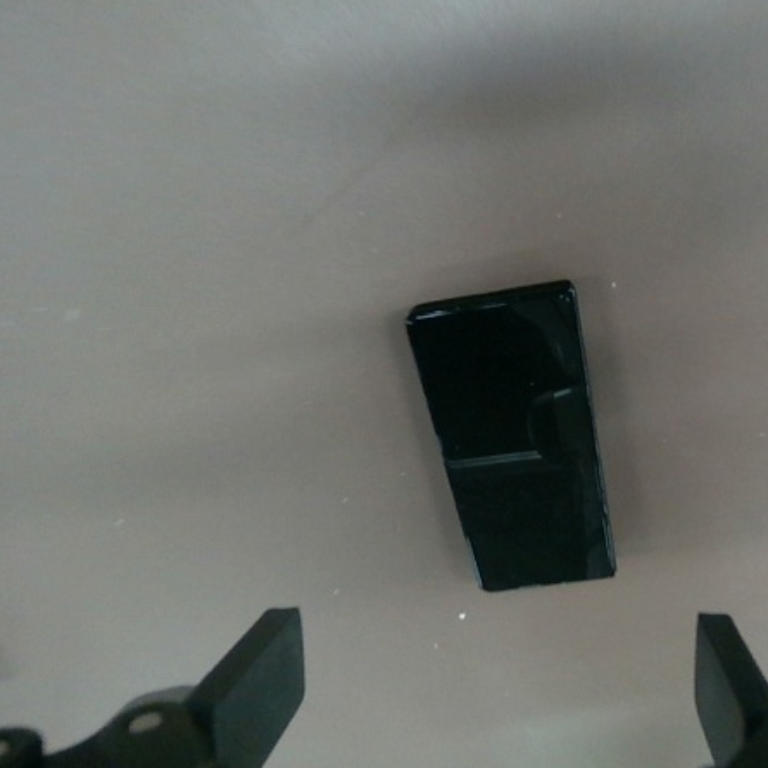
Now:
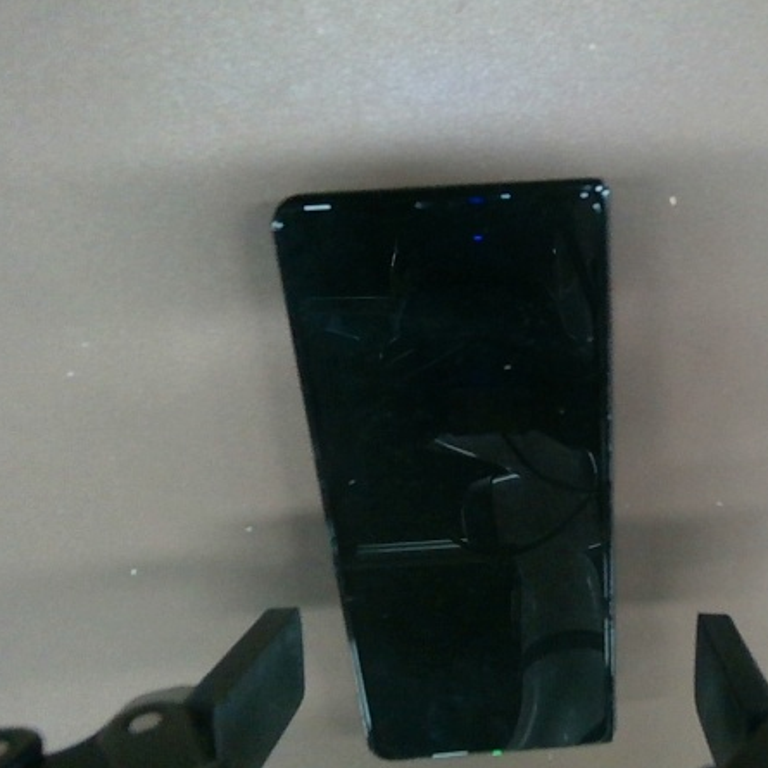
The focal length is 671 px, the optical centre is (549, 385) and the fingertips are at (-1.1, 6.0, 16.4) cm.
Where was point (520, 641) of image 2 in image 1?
[584, 527]
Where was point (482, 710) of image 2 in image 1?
[543, 560]
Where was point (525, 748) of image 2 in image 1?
[572, 580]
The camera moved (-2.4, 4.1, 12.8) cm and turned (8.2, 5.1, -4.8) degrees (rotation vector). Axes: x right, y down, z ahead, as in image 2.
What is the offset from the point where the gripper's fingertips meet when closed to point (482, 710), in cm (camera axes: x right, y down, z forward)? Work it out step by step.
In image 1: (543, 560)
Lens distortion: small
Corrected for the turn = (543, 560) rotated by (-8.2, -5.1, 4.8) degrees = (462, 665)
Parallax in y = 665 − 710 = -45 px
Pixels from centre = 665 − 385 = 280 px
Depth = (focal length × move down − pixels from centre × move ahead) ÷ parallax = (671 × 4.1 − 280 × 12.8) ÷ (-45) = (2751.1 − 3584) ÷ (-45) = -832.9 ÷ (-45) = 18.5 cm
Right of the camera = (x − centre x) × depth ÷ focal length = (482 − 549) × 18.5 ÷ 671 = -1.8 cm
Down from the camera = (y − centre y) × depth ÷ focal length = (710 − 385) × 18.5 ÷ 671 = 9.0 cm
From the fingertips = (right, down, depth) − fingertips = (-1.8, 9.0, 18.5) − (-1.1, 6.0, 16.4) = (-0.7, 3.0, 2.1) cm
Is that point where the fingertips would close? no
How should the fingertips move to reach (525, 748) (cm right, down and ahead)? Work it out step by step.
In image 1: (572, 580)
Lens distortion: small
Corrected for the turn = (572, 580) rotated by (-8.2, -5.1, 4.8) degrees = (490, 689)
Parallax in y = 689 − 748 = -59 px
Pixels from centre = 689 − 385 = 304 px
Depth = (focal length × move down − pixels from centre × move ahead) ÷ parallax = (671 × 4.1 − 304 × 12.8) ÷ (-59) = (2751.1 − 3891.2) ÷ (-59) = -1140.1 ÷ (-59) = 19.3 cm
Right of the camera = (x − centre x) × depth ÷ focal length = (525 − 549) × 19.3 ÷ 671 = -0.7 cm
Down from the camera = (y − centre y) × depth ÷ focal length = (748 − 385) × 19.3 ÷ 671 = 10.4 cm
From the fingertips = (right, down, depth) − fingertips = (-0.7, 10.4, 19.3) − (-1.1, 6.0, 16.4) = (0.4, 4.4, 2.9) cm
Is that point where the fingertips would close? no
